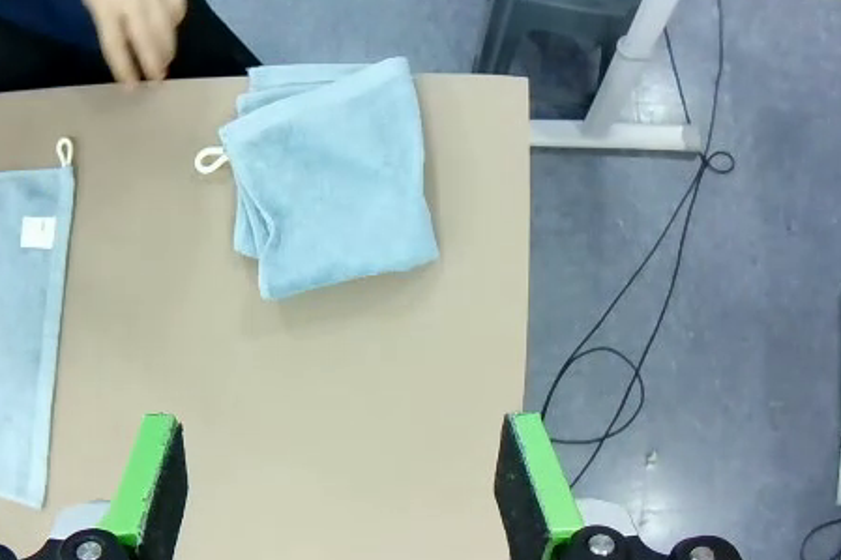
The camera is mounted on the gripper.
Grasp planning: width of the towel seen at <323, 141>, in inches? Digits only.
6.3
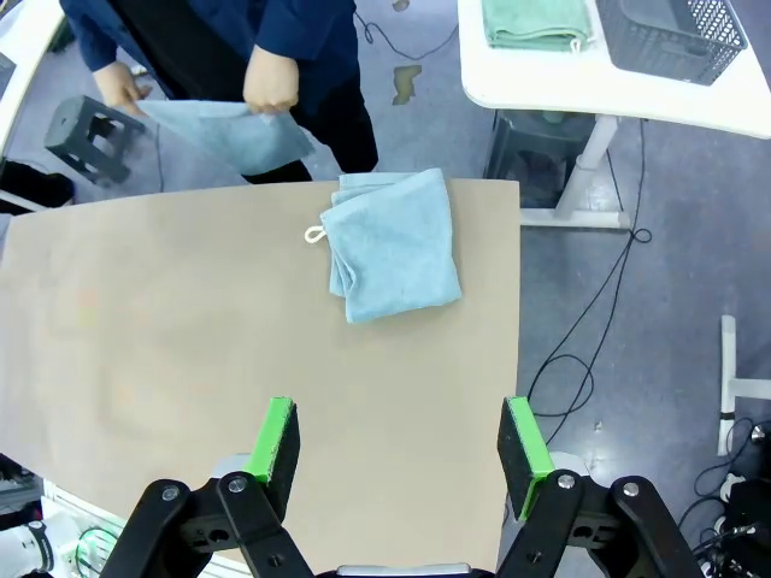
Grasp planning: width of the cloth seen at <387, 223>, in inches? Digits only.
6.4
